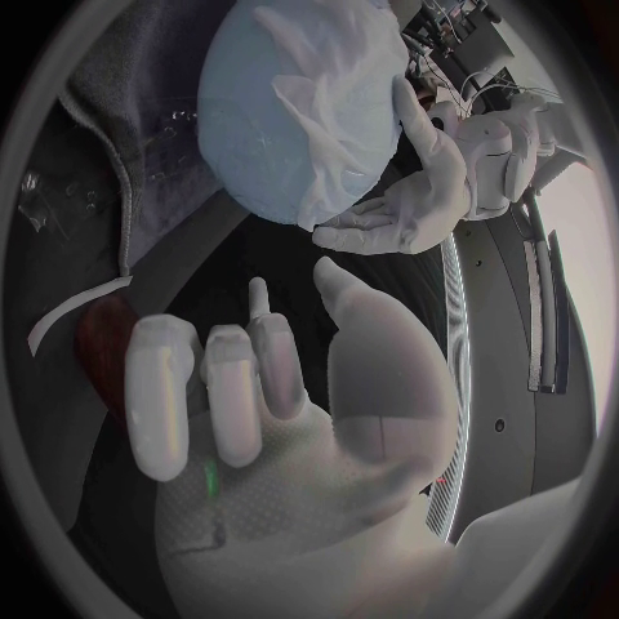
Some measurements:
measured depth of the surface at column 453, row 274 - 1581 mm
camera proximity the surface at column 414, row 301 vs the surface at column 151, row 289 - the surface at column 151, row 289
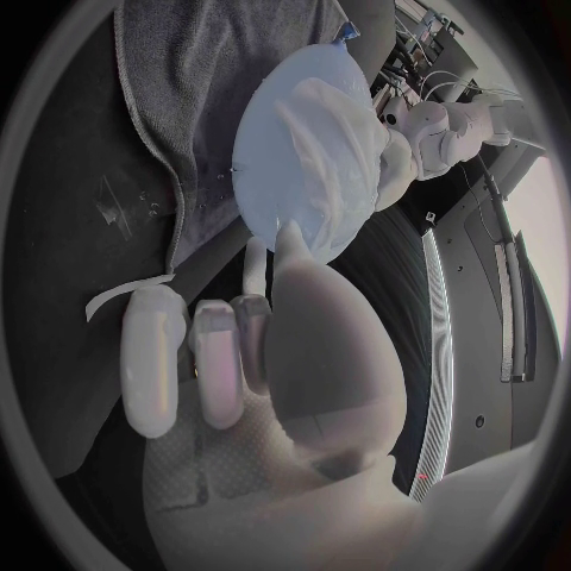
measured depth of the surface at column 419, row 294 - 1359 mm
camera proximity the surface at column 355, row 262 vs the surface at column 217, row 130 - the surface at column 217, row 130
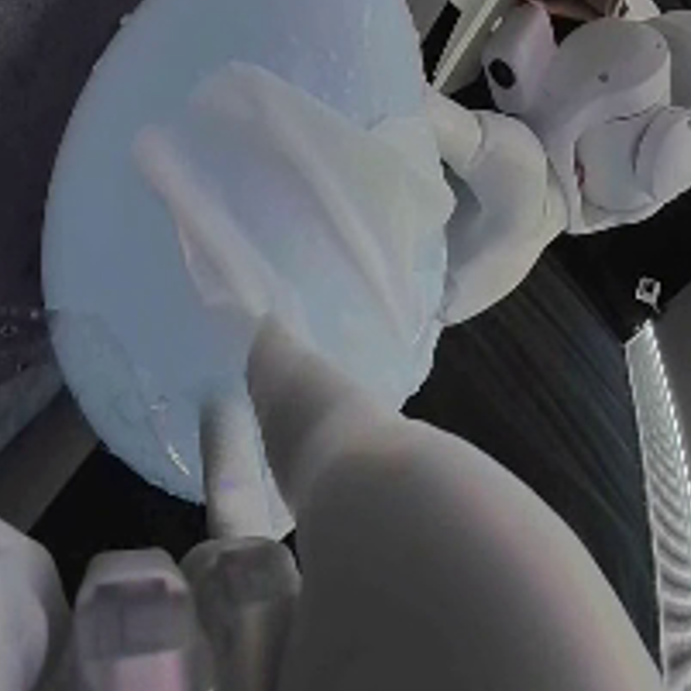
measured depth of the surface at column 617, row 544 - 1479 mm
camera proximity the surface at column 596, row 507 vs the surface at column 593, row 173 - the surface at column 593, row 173
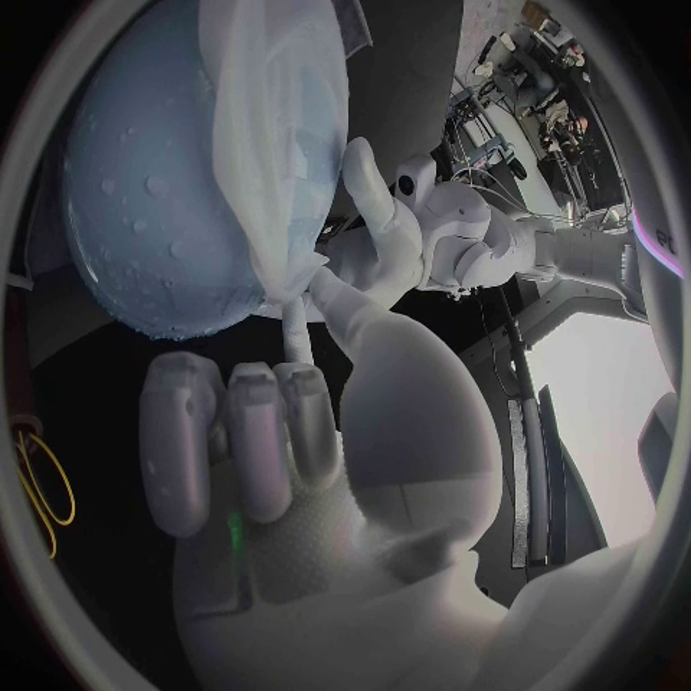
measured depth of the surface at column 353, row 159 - 87 mm
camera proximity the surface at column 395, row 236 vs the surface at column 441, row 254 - the surface at column 395, row 236
